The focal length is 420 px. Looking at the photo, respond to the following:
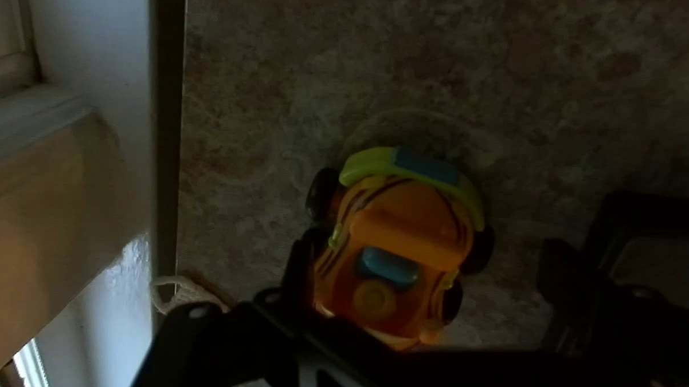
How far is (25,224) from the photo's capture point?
0.265 meters

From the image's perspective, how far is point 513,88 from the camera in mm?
190

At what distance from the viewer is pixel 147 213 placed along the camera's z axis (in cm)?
35.6

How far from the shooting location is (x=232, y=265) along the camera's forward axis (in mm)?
290

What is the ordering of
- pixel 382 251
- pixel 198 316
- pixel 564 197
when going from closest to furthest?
pixel 198 316 → pixel 382 251 → pixel 564 197

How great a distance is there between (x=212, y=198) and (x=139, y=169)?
0.104 m

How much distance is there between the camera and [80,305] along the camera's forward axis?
0.439 meters

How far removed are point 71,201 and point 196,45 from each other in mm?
167

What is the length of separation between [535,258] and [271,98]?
0.169 m

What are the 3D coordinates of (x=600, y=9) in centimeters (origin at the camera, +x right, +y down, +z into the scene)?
(10.2, -7.3, 16.7)

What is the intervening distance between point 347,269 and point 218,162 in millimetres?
104

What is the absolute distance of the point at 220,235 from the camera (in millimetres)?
278

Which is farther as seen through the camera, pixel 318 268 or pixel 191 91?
pixel 191 91

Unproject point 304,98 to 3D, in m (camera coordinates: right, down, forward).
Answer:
(-0.020, -0.048, 0.216)

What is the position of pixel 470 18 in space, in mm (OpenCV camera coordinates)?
(54, -75, 179)

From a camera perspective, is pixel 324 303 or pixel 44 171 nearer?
pixel 324 303

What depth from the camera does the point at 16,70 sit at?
282mm

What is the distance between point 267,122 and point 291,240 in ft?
0.259

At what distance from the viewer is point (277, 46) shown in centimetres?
20.5

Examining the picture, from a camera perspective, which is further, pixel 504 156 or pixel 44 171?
pixel 44 171

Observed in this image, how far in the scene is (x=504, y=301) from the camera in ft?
0.834

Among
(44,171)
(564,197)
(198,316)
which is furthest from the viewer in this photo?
(44,171)

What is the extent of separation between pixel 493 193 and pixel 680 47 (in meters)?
0.096
